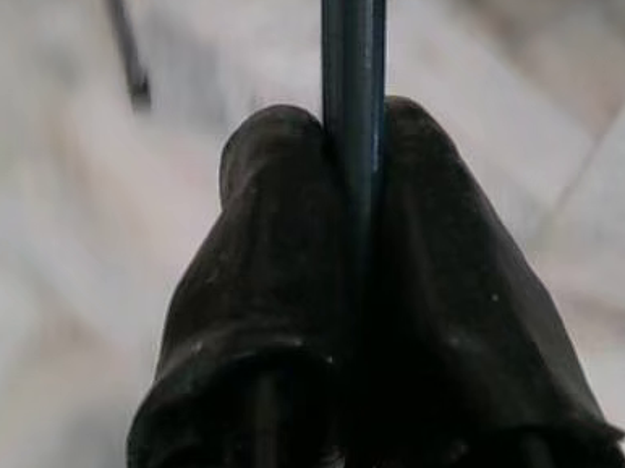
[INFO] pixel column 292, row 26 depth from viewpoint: 82.6 cm
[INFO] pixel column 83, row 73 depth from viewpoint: 81.0 cm
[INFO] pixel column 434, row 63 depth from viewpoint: 81.8 cm
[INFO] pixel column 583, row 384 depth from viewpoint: 7.5 cm
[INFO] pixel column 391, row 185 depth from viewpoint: 7.0 cm
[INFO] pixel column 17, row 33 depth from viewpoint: 82.7 cm
